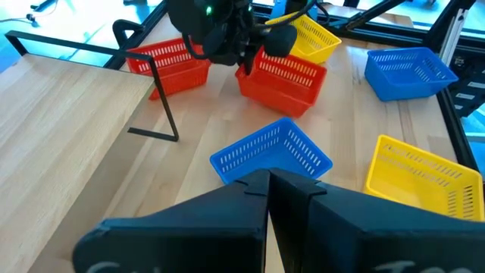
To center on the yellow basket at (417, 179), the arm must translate right.
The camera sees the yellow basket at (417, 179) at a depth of 42.5 centimetres.
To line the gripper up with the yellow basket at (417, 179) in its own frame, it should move 29.1 centimetres right and 15.6 centimetres down.
